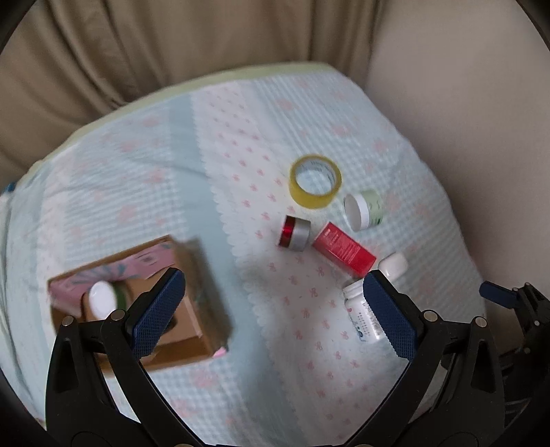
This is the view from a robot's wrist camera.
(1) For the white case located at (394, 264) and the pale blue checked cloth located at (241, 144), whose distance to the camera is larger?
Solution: Farther: the pale blue checked cloth
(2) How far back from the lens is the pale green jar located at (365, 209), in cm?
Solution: 32 cm or so.
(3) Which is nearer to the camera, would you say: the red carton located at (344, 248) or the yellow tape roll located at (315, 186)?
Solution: I'd say the red carton.
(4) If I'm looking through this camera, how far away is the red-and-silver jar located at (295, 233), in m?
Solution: 0.32 m, roughly.
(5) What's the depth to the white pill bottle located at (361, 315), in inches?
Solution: 11 in.
